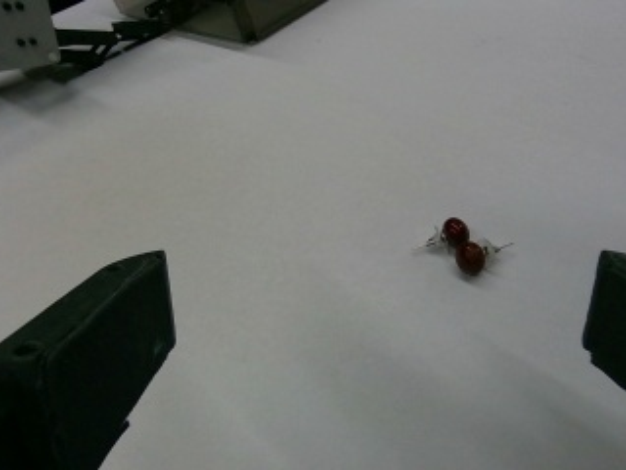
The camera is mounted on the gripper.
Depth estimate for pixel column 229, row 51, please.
I'd estimate 0.332 m.

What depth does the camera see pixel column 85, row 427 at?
0.063 m, roughly.

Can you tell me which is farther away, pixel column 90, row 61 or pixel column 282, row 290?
It's pixel column 90, row 61.

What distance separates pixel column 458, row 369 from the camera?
The camera is 0.123 m from pixel column 458, row 369.

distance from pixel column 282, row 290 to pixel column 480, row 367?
It's about 0.074 m.

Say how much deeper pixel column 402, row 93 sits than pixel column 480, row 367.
That's about 0.112 m.

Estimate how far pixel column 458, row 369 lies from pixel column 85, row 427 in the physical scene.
Somewhere around 0.098 m.

